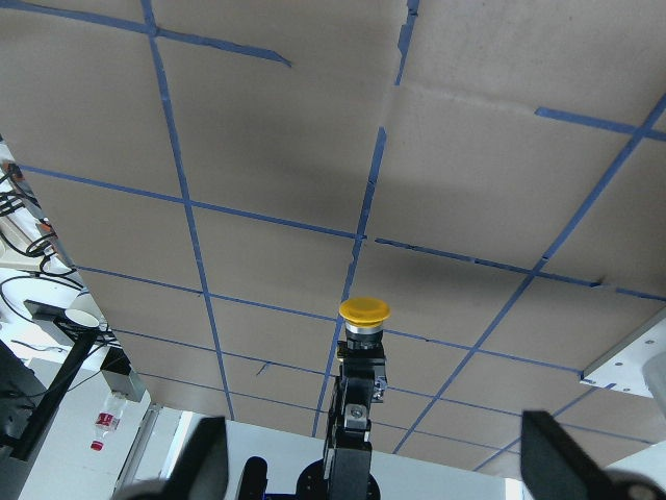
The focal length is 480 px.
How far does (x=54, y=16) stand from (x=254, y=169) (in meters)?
0.247

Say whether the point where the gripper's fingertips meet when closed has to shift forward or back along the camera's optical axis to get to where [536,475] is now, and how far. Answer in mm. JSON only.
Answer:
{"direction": "back", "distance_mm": 24}

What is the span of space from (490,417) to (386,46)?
2.956 ft

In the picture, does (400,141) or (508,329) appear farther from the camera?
(508,329)

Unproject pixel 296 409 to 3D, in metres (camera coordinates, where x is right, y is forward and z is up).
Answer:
(-0.111, 1.247, -0.423)

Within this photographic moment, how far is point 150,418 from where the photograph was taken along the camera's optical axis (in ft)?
4.539

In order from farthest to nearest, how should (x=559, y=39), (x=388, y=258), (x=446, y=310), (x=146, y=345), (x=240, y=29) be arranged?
(x=146, y=345)
(x=446, y=310)
(x=388, y=258)
(x=240, y=29)
(x=559, y=39)

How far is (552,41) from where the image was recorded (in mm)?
404

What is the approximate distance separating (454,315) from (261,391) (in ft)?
2.005

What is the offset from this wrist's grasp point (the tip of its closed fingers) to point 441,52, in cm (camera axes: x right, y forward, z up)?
(8.1, 26.9, 23.3)

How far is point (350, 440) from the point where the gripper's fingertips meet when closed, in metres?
0.269

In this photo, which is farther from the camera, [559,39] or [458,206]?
[458,206]

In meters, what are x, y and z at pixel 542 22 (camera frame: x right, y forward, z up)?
(0.167, 0.394, 0.184)

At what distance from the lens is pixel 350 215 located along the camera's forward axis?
0.619 metres

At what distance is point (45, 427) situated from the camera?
1.118 metres

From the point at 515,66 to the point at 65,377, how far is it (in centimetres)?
119.6

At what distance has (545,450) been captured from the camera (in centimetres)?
12.9

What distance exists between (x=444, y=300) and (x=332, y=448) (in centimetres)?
37.1

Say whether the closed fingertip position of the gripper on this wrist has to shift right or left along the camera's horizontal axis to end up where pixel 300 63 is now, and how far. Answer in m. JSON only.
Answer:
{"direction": "left", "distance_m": 0.048}

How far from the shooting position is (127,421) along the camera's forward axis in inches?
57.50

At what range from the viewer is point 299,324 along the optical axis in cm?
87.5

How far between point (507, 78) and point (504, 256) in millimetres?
265

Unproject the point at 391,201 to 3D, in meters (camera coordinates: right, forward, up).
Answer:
(0.064, 0.586, 0.055)

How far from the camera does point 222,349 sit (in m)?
1.023

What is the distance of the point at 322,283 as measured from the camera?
757 millimetres

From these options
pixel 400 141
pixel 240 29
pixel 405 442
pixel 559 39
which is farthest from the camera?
pixel 405 442

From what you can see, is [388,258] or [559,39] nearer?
[559,39]
